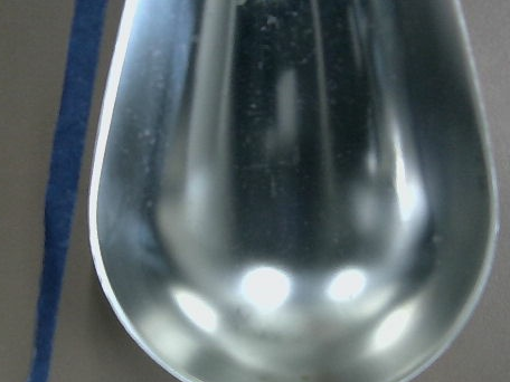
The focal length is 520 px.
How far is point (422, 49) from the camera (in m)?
0.158
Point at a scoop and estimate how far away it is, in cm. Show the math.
Location: (294, 202)
Edges: (91, 231), (496, 231)
Size in the image = 496 - 91 = 405 px
Actual size ≈ 12.8 cm
Distance = focal length * actual size / size in the image = 520 * 12.8 / 405 = 16.4 cm
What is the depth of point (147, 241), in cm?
14.9
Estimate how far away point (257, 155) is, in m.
0.151
